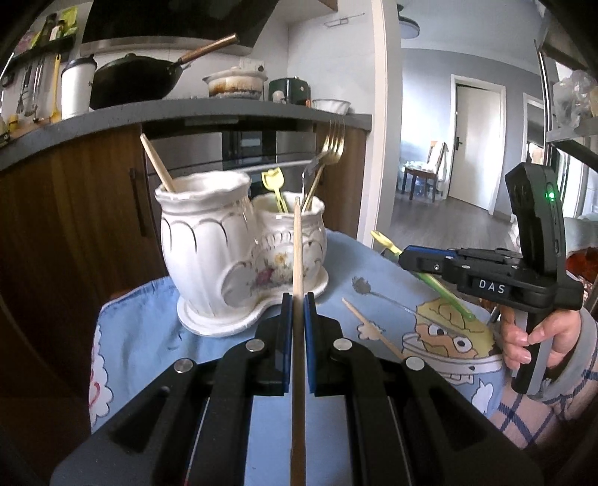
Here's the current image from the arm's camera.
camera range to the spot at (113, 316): 21 cm
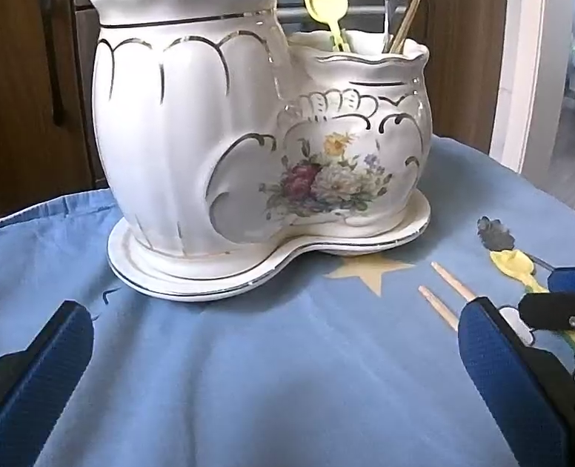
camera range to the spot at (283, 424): 17 cm
